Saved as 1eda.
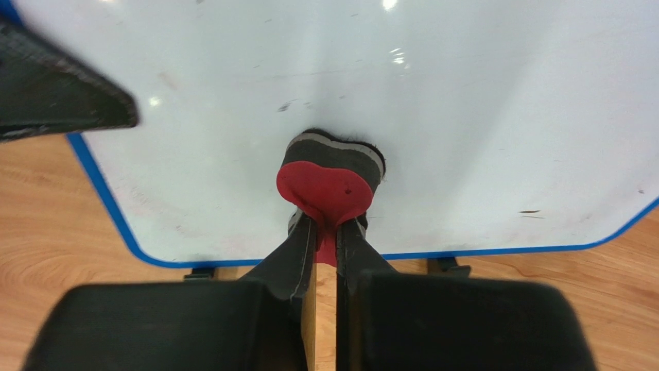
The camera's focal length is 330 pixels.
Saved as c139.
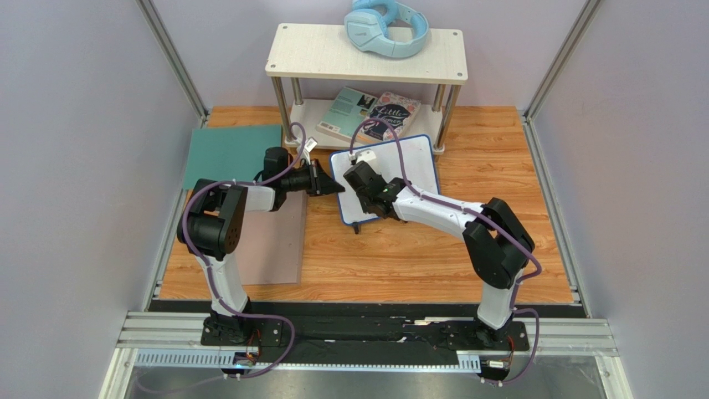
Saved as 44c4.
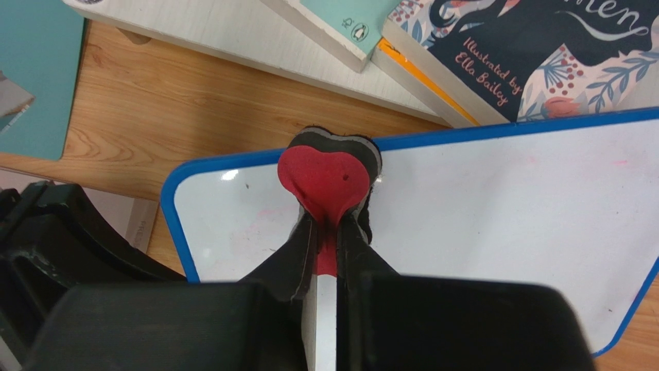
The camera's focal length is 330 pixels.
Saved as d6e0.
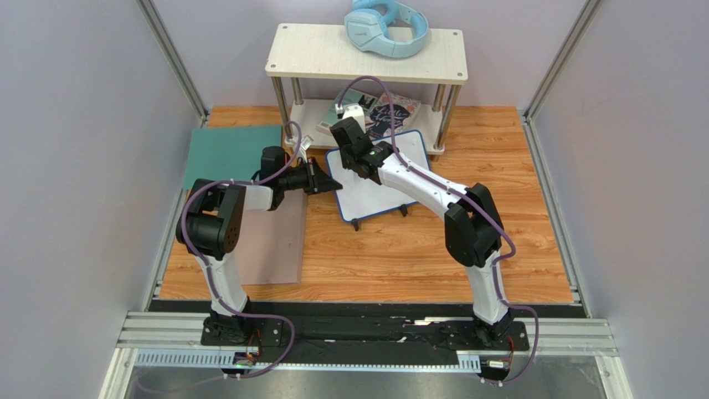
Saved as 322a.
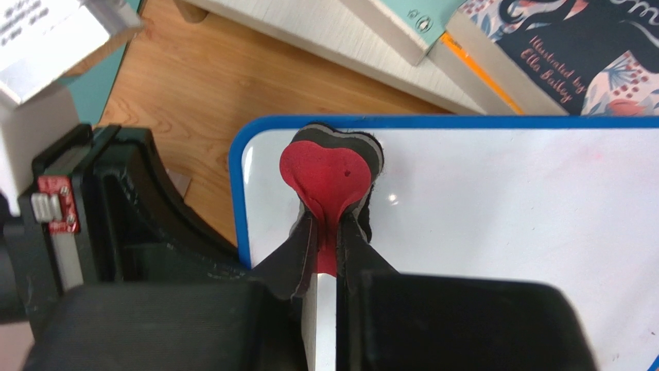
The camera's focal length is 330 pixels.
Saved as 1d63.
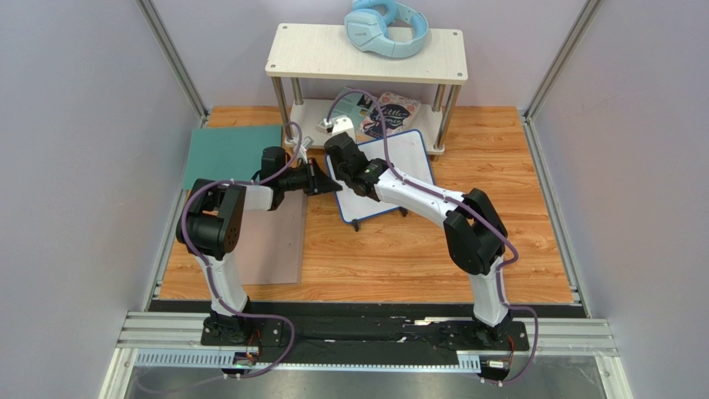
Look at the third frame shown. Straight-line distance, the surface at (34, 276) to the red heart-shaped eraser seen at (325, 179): 0.111 metres.
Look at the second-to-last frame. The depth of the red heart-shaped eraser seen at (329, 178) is 0.120 metres.
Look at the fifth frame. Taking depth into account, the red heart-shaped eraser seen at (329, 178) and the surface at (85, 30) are 0.085 metres apart.
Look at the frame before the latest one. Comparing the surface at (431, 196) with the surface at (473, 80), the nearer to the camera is the surface at (431, 196).
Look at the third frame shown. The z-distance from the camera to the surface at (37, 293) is 0.121 metres.
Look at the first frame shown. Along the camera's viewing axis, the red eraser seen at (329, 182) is 0.119 metres out.
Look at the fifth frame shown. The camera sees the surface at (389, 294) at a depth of 0.033 metres.
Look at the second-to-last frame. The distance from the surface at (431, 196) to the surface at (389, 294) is 0.138 metres.
